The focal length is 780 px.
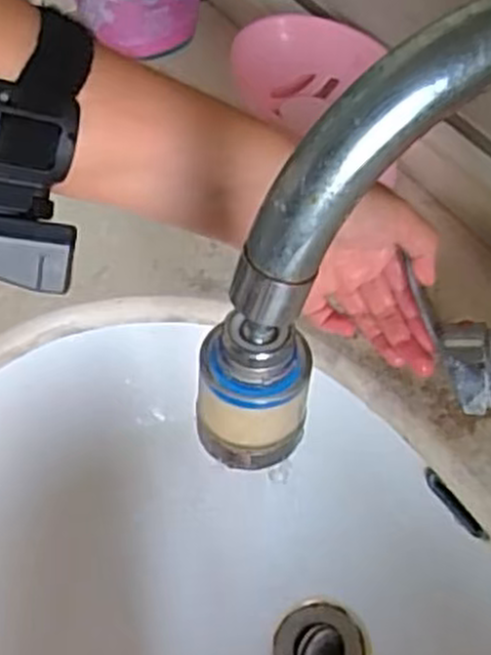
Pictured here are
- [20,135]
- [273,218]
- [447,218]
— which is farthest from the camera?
[447,218]

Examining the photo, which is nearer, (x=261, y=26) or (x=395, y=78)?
(x=395, y=78)

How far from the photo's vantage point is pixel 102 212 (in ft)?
1.84

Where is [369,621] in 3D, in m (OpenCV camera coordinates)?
(0.085, 0.202, 0.526)

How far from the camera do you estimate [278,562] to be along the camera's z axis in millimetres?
553

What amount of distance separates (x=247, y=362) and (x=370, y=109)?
91 millimetres

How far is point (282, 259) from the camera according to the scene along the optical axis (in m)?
0.22

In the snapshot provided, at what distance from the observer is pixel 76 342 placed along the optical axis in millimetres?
536

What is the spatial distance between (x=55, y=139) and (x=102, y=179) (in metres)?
0.03

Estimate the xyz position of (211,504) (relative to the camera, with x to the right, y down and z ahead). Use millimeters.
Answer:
(-24, 126, 560)

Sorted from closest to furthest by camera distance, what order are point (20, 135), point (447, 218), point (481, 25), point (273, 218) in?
point (481, 25)
point (273, 218)
point (20, 135)
point (447, 218)

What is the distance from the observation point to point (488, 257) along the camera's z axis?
0.51 metres

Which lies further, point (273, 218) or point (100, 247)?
point (100, 247)

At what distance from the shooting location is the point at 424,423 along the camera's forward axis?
1.463ft

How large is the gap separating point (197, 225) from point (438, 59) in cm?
18.0

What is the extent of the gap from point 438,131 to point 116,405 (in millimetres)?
287

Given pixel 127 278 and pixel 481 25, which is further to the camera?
pixel 127 278

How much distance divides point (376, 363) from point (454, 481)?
0.09 metres

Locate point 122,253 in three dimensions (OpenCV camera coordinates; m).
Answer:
(-0.083, -0.050, 0.545)

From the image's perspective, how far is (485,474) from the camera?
42.5 cm

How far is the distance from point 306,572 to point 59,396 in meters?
0.21

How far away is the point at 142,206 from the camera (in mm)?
347

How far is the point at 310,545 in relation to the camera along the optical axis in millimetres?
555
